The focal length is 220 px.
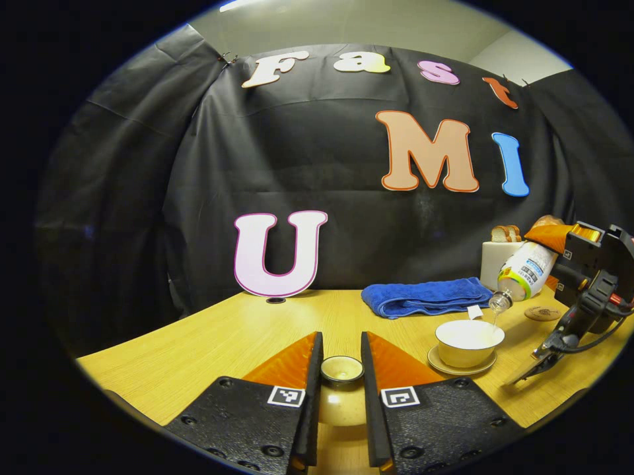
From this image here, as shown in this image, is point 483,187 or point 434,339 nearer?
point 434,339

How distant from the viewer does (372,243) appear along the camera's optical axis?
617mm

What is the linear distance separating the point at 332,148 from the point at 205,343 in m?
0.640

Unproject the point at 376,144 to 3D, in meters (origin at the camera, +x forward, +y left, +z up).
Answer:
(0.579, -0.177, 0.332)

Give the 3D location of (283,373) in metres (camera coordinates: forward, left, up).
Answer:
(0.085, 0.019, -0.077)

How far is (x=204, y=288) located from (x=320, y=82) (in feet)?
3.025

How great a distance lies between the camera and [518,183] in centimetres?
50.0

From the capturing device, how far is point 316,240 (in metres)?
0.614

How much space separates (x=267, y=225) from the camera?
0.616m

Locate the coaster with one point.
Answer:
(543,313)

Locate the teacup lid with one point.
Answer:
[342,369]

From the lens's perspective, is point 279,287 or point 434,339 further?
point 279,287

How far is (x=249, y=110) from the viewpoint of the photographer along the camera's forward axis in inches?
24.89

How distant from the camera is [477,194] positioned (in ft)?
1.763

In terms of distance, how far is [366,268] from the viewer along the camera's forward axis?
0.627 meters

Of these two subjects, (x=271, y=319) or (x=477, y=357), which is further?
(x=271, y=319)

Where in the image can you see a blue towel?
(426, 295)

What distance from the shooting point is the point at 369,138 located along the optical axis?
1.906ft

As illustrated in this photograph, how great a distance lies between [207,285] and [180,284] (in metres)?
0.097

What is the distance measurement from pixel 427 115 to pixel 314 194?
522 millimetres
